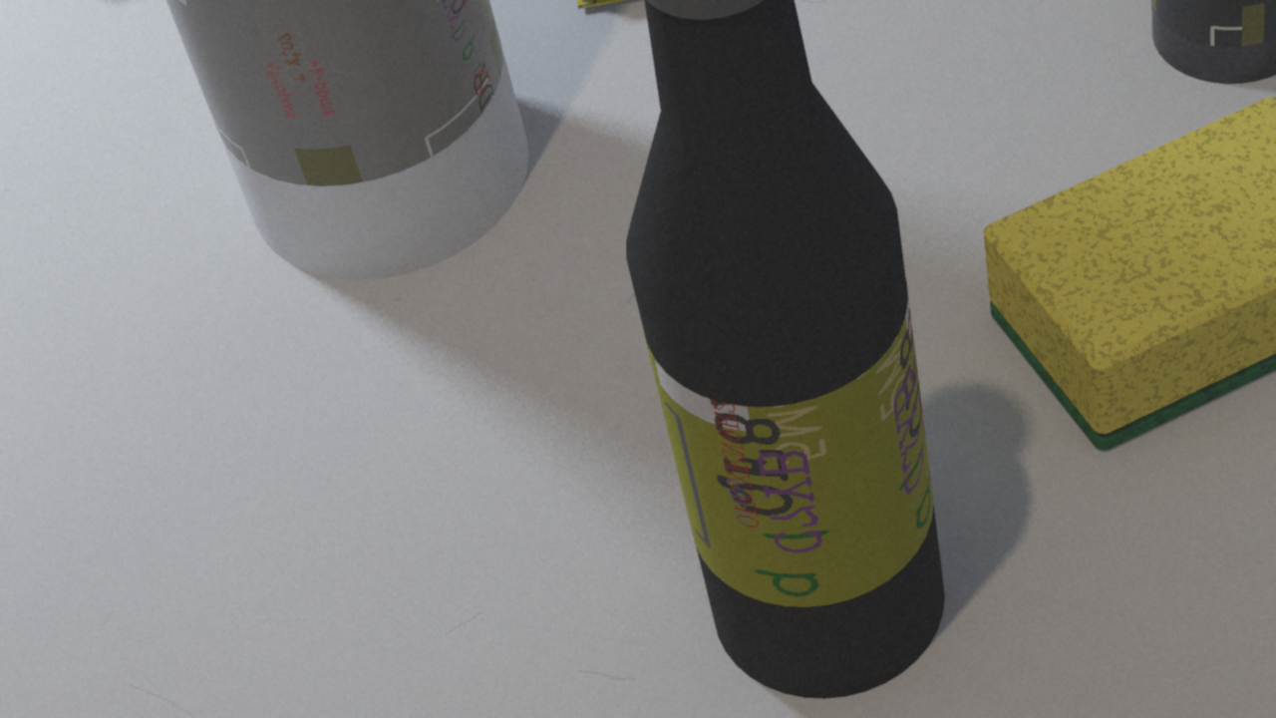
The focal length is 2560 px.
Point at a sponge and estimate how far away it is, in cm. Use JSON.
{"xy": [1147, 278], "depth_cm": 66.6}
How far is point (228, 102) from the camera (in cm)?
72.2
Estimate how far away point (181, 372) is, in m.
0.751
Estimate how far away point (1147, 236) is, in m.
0.676
